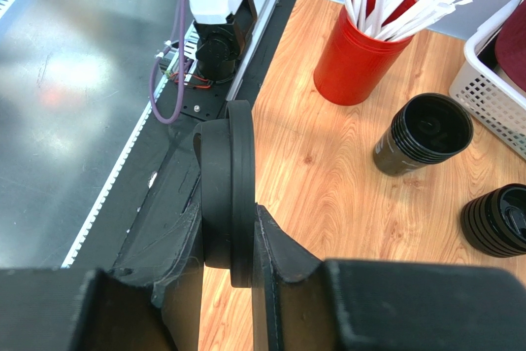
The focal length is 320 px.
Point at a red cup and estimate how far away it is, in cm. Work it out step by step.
Location: (358, 57)
Endpoints: (324, 48), (384, 75)
Apparent size = √((384 − 324)² + (75 − 48)²) = 66 px
Actual size ≈ 9.9 cm
Depth = focal length × actual size / apparent size = 320 × 9.9 / 66 = 48.0 cm
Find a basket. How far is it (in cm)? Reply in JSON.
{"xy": [507, 114], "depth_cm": 47.9}
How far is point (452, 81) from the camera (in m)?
0.57
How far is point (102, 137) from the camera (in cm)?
51.8
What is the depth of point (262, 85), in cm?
56.1
